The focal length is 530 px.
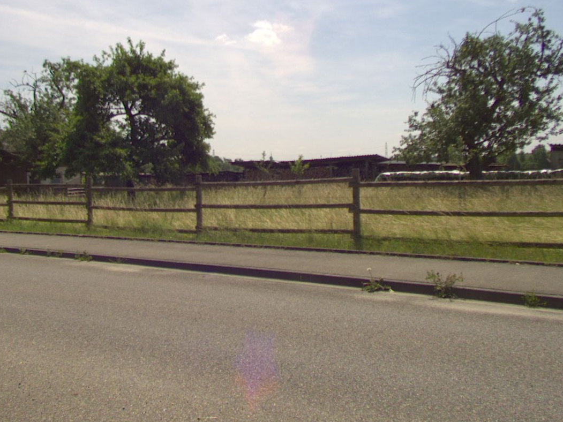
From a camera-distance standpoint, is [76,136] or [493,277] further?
[76,136]

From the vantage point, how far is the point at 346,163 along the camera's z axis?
121ft

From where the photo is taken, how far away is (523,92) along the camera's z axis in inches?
954

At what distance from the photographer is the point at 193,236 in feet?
41.4

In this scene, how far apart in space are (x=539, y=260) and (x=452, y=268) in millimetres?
1295

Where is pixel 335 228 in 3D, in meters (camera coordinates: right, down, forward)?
(1.03, 0.34, 10.91)

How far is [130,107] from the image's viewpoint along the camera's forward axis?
26257 millimetres

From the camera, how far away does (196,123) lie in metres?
24.7

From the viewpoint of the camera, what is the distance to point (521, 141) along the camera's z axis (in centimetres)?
2602

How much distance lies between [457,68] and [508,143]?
4191 mm

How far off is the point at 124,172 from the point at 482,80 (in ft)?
55.4

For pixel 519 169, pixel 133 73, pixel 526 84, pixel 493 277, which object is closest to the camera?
pixel 493 277

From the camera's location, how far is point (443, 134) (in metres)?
24.2

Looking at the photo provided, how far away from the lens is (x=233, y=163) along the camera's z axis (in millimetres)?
40283

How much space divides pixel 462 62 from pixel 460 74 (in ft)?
6.30

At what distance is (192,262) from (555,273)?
5.51 m

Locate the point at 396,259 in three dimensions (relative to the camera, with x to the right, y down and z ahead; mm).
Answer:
(1859, 773, 9215)

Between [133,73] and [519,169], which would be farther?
[519,169]

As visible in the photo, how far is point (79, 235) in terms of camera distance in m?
13.4

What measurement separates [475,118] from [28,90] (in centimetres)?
2648

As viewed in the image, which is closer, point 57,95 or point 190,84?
point 190,84

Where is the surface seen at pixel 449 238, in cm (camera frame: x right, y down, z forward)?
(293, 45, 1000)

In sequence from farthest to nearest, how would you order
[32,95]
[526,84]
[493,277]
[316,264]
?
1. [32,95]
2. [526,84]
3. [316,264]
4. [493,277]
